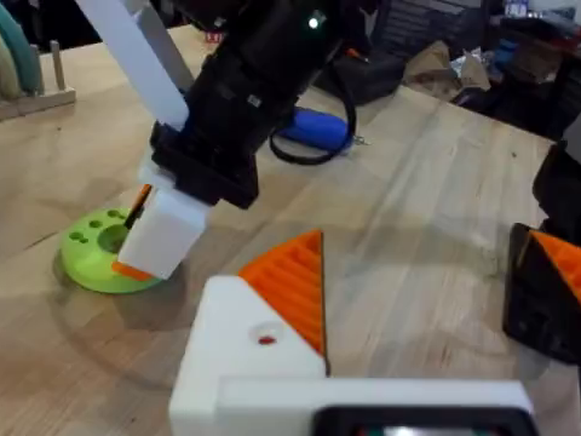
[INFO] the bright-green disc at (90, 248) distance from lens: 0.354 m
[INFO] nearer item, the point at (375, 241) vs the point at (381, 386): The point at (381, 386)
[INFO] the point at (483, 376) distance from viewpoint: 0.347 m
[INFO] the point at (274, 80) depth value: 0.250 m
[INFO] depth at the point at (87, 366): 0.298 m
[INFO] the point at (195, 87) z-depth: 0.264 m
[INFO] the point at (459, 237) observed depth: 0.501 m
